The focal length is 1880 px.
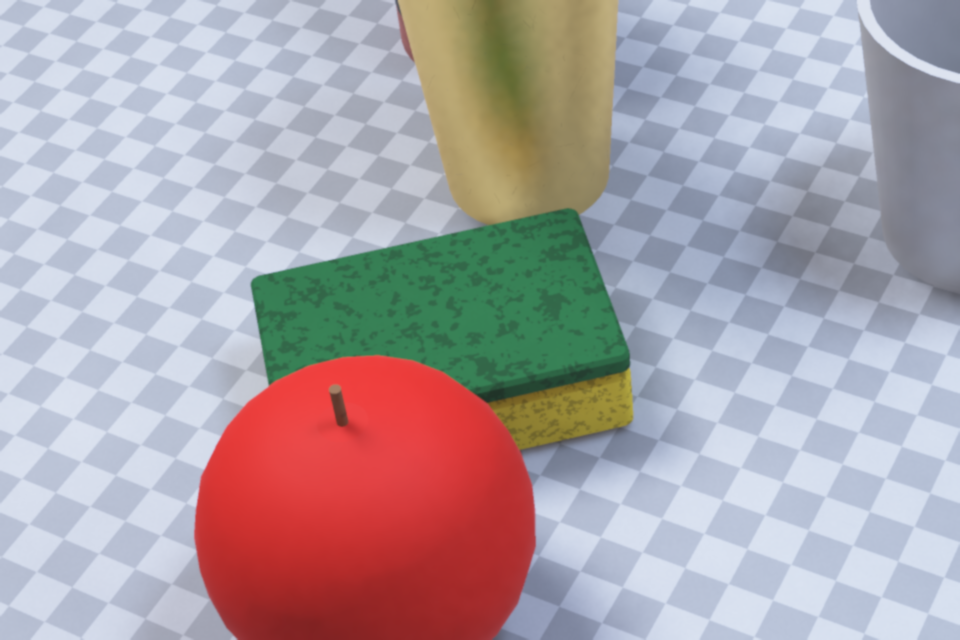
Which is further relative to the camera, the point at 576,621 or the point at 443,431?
the point at 576,621

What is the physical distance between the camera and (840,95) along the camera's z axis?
540 mm

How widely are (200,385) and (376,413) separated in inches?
4.53

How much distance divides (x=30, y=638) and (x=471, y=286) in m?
0.134

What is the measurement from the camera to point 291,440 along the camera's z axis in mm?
381

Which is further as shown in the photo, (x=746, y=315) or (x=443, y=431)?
(x=746, y=315)

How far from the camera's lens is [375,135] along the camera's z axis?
0.549 m

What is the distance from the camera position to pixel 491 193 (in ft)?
1.659

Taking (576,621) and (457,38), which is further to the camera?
(457,38)

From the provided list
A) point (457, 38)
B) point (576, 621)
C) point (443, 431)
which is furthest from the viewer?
point (457, 38)

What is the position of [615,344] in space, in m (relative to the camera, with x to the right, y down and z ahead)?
(0.032, 0.006, 0.446)

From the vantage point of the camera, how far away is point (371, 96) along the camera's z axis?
561 millimetres

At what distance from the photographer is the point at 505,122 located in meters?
0.482

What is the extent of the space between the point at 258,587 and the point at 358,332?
96mm

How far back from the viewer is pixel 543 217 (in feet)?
1.570

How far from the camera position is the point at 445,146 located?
50.4cm

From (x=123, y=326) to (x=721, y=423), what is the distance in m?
0.163

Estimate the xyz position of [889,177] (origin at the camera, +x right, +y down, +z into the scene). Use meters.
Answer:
(0.102, -0.036, 0.469)

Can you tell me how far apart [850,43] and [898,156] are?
0.352 feet

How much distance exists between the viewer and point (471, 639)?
0.387 meters

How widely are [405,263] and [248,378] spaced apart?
5.3 centimetres

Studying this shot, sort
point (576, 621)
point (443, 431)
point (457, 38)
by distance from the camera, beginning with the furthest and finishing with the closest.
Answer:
1. point (457, 38)
2. point (576, 621)
3. point (443, 431)

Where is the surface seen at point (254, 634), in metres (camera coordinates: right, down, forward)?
(-0.046, 0.064, 0.384)
